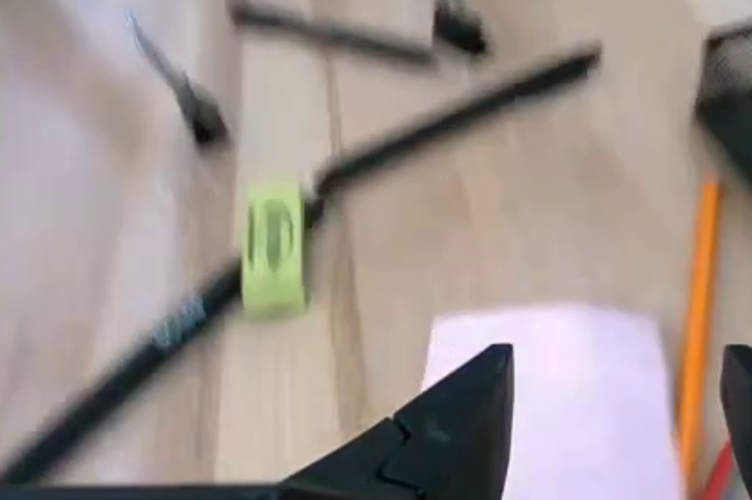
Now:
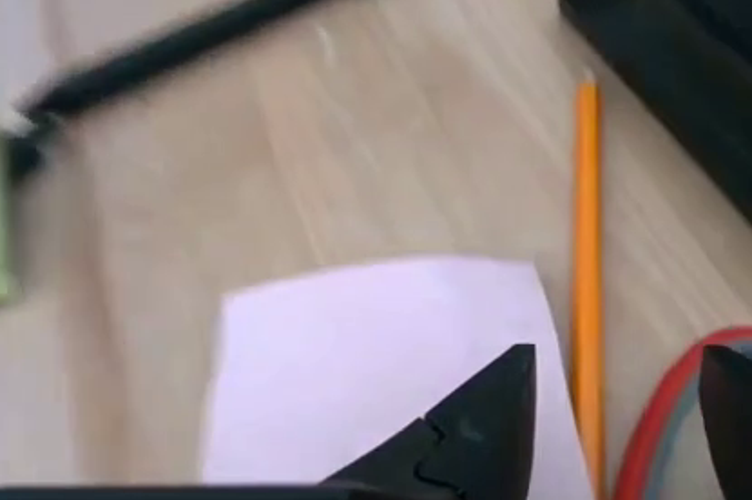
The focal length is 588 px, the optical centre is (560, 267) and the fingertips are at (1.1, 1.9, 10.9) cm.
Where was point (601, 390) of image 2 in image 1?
[700, 423]
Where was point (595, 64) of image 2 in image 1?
[721, 162]
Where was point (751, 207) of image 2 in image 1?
out of view
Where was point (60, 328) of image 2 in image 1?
[328, 332]
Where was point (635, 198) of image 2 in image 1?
[744, 272]
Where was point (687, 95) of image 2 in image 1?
out of view
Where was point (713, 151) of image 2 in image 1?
out of view
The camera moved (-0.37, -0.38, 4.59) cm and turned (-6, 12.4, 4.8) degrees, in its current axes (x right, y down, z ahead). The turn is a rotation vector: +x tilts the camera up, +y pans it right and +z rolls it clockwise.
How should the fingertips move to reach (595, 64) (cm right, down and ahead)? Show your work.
Same point in image 1: (721, 162)
Lens distortion: small
With the camera's turn undone = (721, 162) rotated by (6, -12.4, -4.8) degrees = (581, 94)
Parallax in y = 94 - 64 = 30 px
Pixels from centre = 94 - 267 = -173 px
Depth = (focal length * move down - pixels from centre * move ahead) / parallax = (588 * (-0.38) - (-173) * 4.59) / 30 = (-223.44 - (-794.07)) / 30 = 570.63 / 30 = 19.0 cm
Right of the camera = (x - centre x) * depth / focal length = (595 - 560) * 19.0 / 588 = 1.1 cm
Down from the camera = (y - centre y) * depth / focal length = (64 - 267) * 19.0 / 588 = -6.6 cm
Offset = (right, down, depth) - fingertips = (1.1, -6.6, 19.0) - (1.1, 1.9, 10.9) = (0.0, -8.5, 8.1) cm
If I closed now, would that point be between the fingertips? no
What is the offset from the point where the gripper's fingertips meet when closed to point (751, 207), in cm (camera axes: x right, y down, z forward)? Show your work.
Same point in image 1: out of view, so can't triangulate
Estimated depth ~ 15.6 cm
Right of the camera = (x - centre x) * depth / focal length = (751 - 560) * 15.6 / 588 = 5.1 cm
Down from the camera = (y - centre y) * depth / focal length = (207 - 267) * 15.6 / 588 = -1.6 cm
Offset = (right, down, depth) - fingertips = (5.1, -1.6, 15.6) - (1.1, 1.9, 10.9) = (4.0, -3.5, 4.7) cm
If I closed now, would that point be between the fingertips? no
